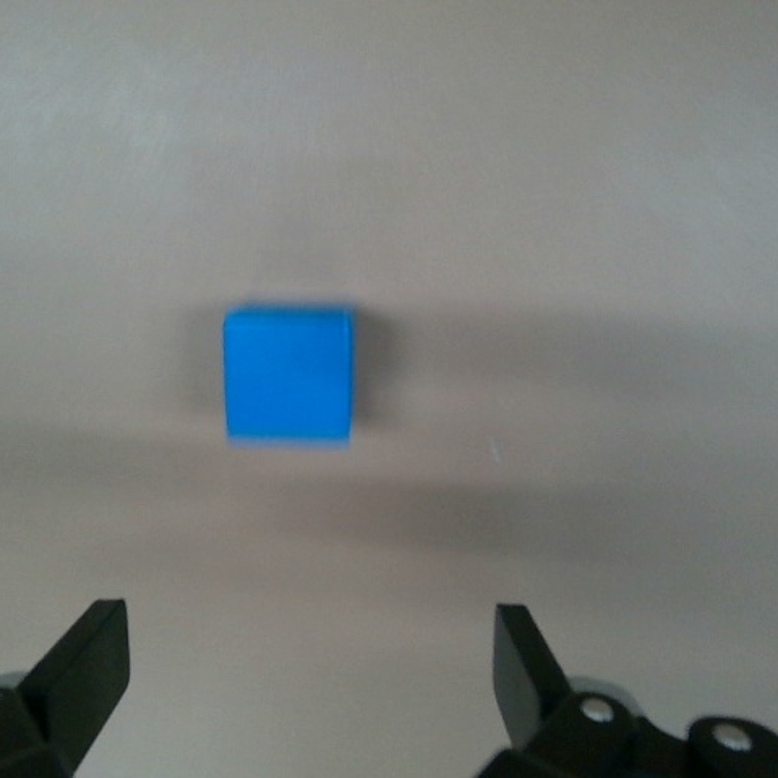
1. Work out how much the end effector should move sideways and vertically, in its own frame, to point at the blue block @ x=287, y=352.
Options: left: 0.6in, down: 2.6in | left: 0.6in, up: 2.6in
left: 0.6in, up: 2.6in
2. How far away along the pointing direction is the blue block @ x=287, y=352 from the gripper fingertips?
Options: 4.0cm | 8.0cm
8.0cm
